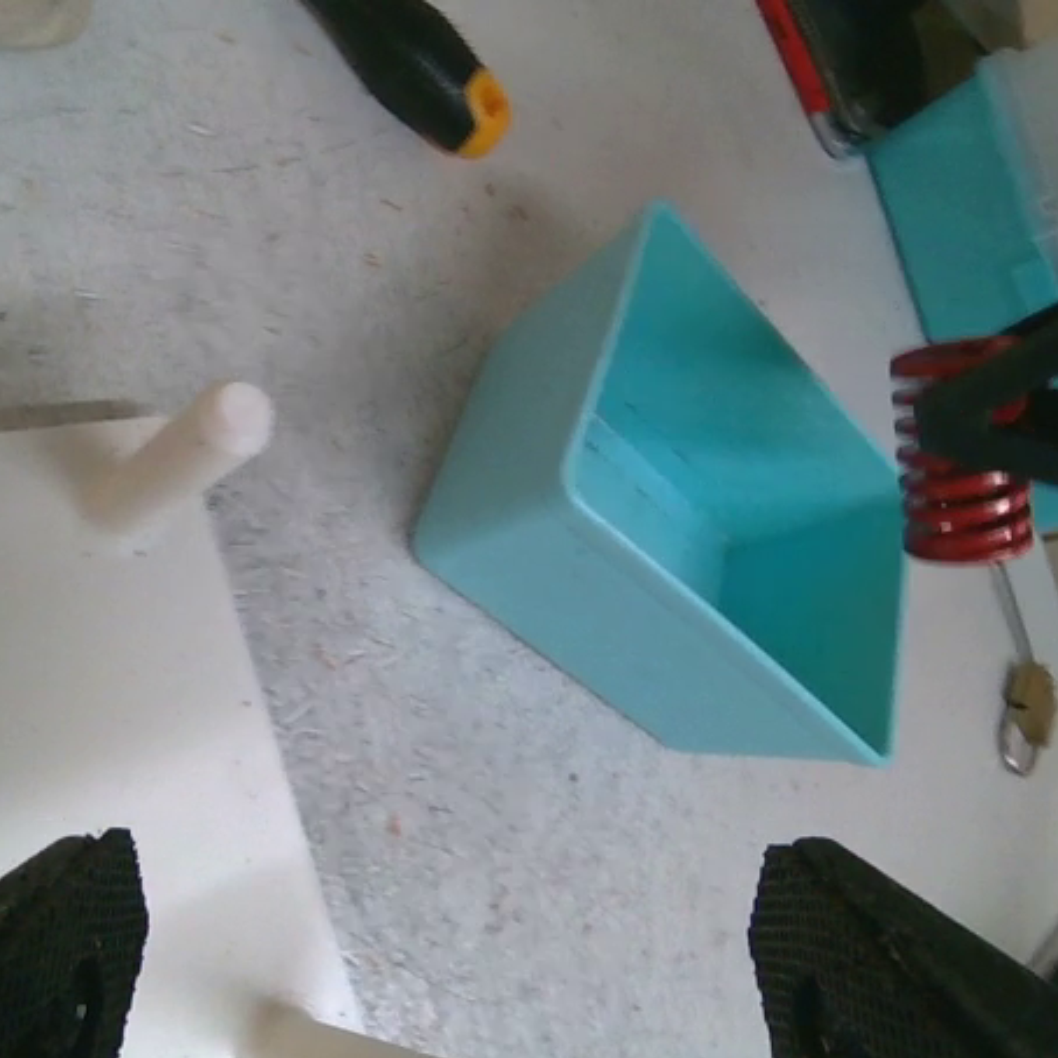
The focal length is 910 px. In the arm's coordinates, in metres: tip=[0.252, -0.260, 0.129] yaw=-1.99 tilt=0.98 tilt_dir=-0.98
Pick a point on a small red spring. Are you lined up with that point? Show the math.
Small red spring: pixel (963, 513)
Where the gripper would land if lowered vertically: (89, 889)
Offset right in the image ≈ 0.146 m
Offset up in the image ≈ 0.082 m
Image right, in the arm's axes = (cos(yaw), sin(yaw)) = (cos(-1.99), sin(-1.99)) = (-0.407, -0.913)
Image up, in the arm's axes = (-sin(yaw), cos(yaw)) = (0.913, -0.407)
Move = offset right × image right + offset up × image up = 0.146 × (-0.407, -0.913) + 0.082 × (0.913, -0.407) = (0.015, -0.167) m
Target = tip + move = (0.252, -0.260) + (0.015, -0.167) = (0.267, -0.427) m
Length of the move = √(0.015² + (-0.167)²) = 0.168 m
Lined up (within 0.02 m)? 0.168 ≥ 0.02, so no
